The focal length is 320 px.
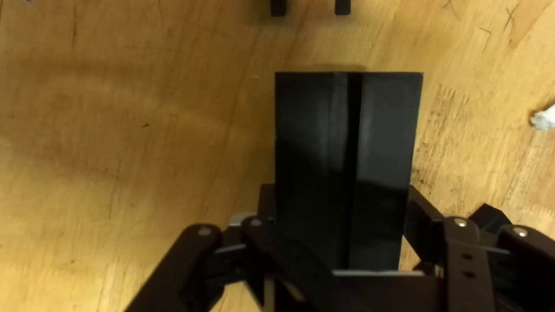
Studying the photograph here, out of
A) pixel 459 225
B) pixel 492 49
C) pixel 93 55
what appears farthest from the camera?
pixel 492 49

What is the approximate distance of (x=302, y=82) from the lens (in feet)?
0.438

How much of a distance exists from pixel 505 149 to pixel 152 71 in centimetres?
21.7

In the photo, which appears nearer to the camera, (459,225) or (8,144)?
(459,225)

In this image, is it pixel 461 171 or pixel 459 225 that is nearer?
pixel 459 225

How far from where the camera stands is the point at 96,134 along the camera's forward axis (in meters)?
0.173

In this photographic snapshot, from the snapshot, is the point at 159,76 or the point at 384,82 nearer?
the point at 384,82

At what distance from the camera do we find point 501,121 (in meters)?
0.197

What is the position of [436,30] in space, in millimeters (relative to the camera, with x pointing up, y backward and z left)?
(73, -182, -90)

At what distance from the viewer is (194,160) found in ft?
0.594

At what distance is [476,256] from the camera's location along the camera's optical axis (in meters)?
0.095

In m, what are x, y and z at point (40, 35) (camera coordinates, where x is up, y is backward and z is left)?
(0.062, -0.160, 0.120)

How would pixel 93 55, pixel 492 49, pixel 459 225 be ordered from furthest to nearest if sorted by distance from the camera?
pixel 492 49 > pixel 93 55 > pixel 459 225

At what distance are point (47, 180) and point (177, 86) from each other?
3.48 inches

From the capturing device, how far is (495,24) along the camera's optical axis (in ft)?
0.606

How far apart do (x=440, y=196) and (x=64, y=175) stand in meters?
0.223

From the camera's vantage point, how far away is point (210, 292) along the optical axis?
0.113m

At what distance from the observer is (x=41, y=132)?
0.556 feet

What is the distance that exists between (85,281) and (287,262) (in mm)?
158

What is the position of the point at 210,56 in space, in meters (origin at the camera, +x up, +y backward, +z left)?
(0.054, -0.171, 0.037)

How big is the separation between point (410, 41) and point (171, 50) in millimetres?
133

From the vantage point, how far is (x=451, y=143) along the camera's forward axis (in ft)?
0.644
